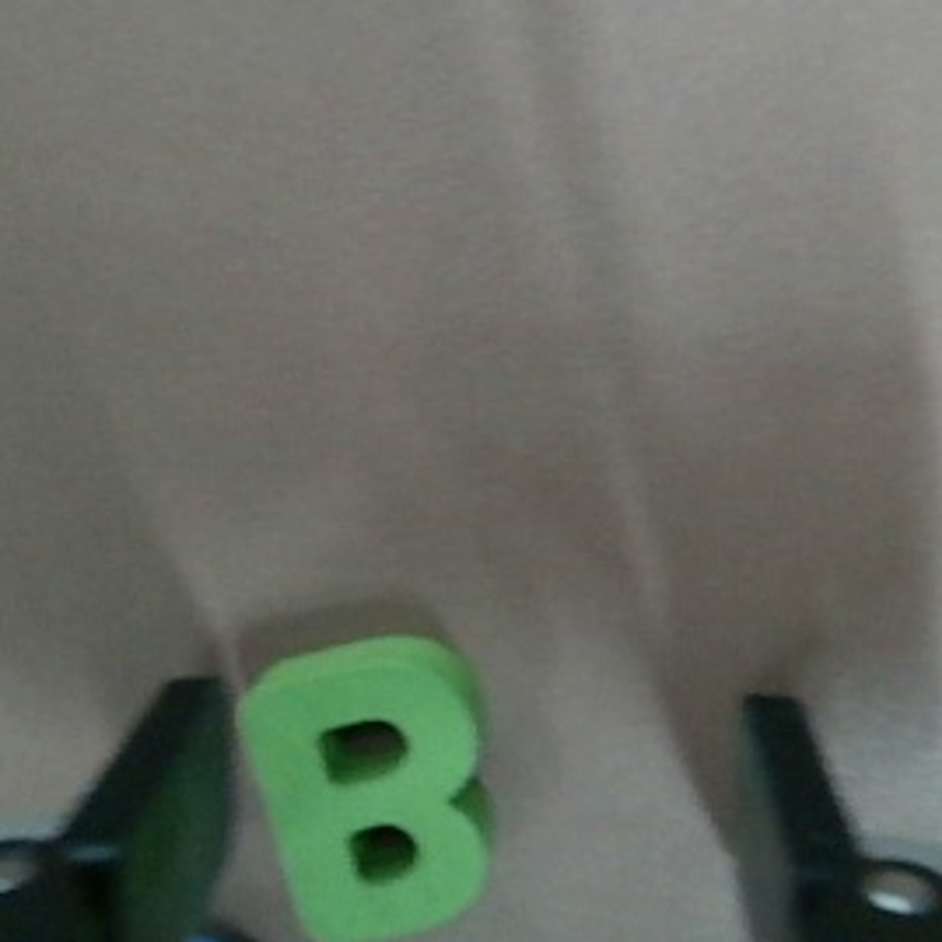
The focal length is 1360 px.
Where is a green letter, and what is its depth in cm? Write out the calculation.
Location: (362, 733)
Edges: (340, 644), (422, 931)
Span in pixels = sqrt((422 - 340)**2 + (931 - 644)**2) = 298 px
True span ~ 3.3 cm
Depth = focal length * true span / span in pixels = 1360 * 3.3 / 298 = 15.1 cm
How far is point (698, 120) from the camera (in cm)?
14.4
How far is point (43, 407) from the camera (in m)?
0.151
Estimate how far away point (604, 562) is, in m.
0.150
